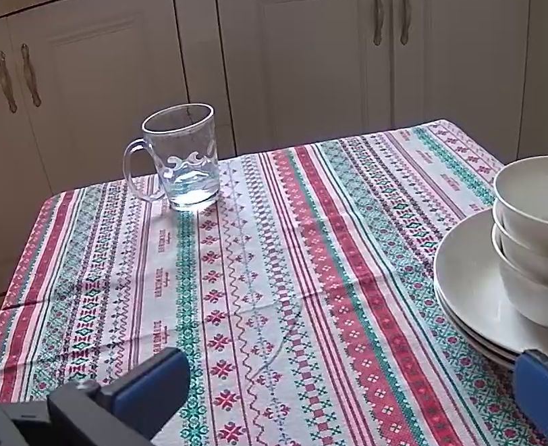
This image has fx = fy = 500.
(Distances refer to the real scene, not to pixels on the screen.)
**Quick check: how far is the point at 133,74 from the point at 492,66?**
about 33.7 in

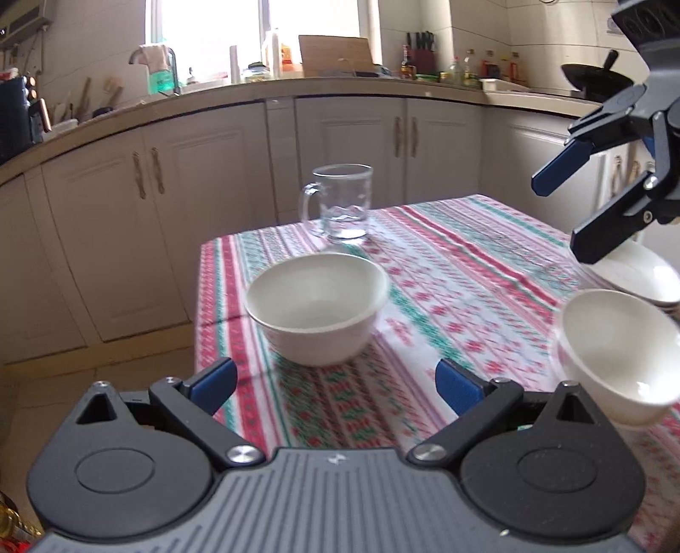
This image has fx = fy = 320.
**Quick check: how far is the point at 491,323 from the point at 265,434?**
about 8.5 in

